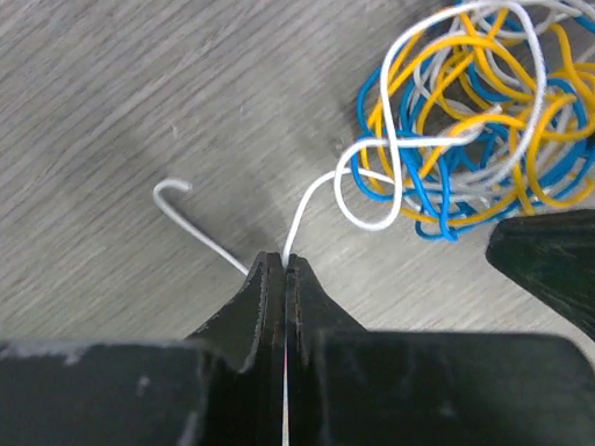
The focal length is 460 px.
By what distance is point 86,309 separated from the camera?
0.155 metres

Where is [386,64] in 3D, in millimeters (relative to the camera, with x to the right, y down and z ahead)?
(26, -47, 132)

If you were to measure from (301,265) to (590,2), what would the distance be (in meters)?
0.131

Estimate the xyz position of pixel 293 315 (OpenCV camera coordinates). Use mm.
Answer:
(-1, 19, 94)

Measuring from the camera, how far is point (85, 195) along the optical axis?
0.141 m

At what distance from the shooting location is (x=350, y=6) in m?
0.136

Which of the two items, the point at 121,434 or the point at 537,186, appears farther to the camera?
the point at 537,186

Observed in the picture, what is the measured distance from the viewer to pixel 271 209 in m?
0.154

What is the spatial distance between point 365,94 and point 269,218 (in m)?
0.052

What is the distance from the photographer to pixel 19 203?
0.453 ft

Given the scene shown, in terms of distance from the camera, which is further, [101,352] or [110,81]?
[110,81]

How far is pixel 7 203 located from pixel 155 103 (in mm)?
55

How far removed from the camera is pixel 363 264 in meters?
0.169

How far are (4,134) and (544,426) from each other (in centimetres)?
14.8

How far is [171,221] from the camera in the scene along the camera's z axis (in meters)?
0.149

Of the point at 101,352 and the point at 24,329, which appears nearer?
the point at 101,352

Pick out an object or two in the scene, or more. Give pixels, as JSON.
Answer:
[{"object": "white wire", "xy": [307, 198]}]

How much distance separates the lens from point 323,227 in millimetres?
160
